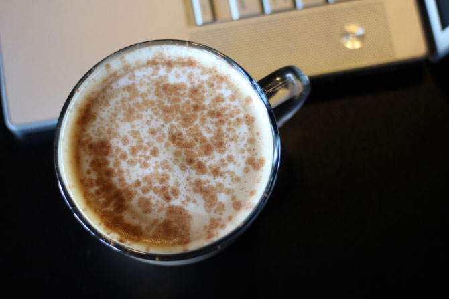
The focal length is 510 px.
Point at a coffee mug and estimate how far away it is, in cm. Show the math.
Position in the image: (173, 148)
Edge pixels: (66, 201), (307, 82)
Size in the image = √((307 - 66)² + (201 - 82)²) = 269 px
Physical size ≈ 10.6 cm
Depth = focal length × physical size / size in the image = 510 × 10.6 / 269 = 20.1 cm
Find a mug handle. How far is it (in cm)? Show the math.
Position in the image: (285, 91)
Edge pixels: (280, 126), (289, 65)
Size in the image = √((289 - 280)² + (126 - 65)²) = 62 px
Physical size ≈ 2.6 cm
Depth = focal length × physical size / size in the image = 510 × 2.6 / 62 = 21.4 cm
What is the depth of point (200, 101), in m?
0.20
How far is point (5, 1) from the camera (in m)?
0.23
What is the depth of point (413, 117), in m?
0.24
